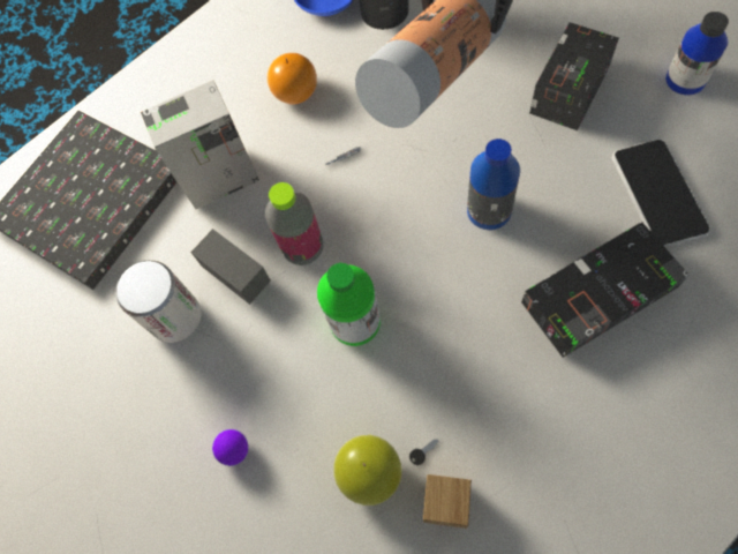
<question>Estimate the distance from the camera to the can at (158, 301).</question>
<answer>0.81 m.</answer>
<question>Find the real distance, not the image one, between the box at (200, 144) and the bottle at (293, 224).</question>
<answer>0.16 m.</answer>
<question>The point at (346, 484) and the point at (110, 2): how much farther off is the second one?</question>
<answer>1.27 m.</answer>
<question>Check whether the distance from the camera to the box at (200, 144) is below 0.5 m. Answer yes or no.</question>
<answer>No.</answer>
<question>Please tell me whether the point at (49, 210) or the bottle at (293, 224) is farther from the camera.</question>
<answer>The point at (49, 210).</answer>
<question>How far is the can at (158, 301) located from the point at (639, 261)?</question>
<answer>0.58 m.</answer>
<question>Is the point at (307, 229) more distant from the camera than 2 m? Answer yes or no.</question>
<answer>No.</answer>
